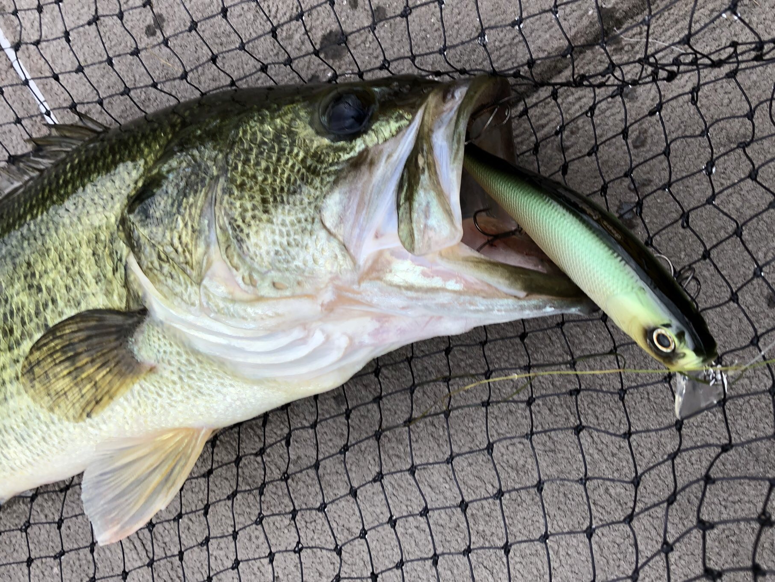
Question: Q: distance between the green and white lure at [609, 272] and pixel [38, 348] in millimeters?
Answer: 222 mm.

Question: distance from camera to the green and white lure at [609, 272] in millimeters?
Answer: 252 mm.

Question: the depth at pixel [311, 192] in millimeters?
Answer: 283 mm.

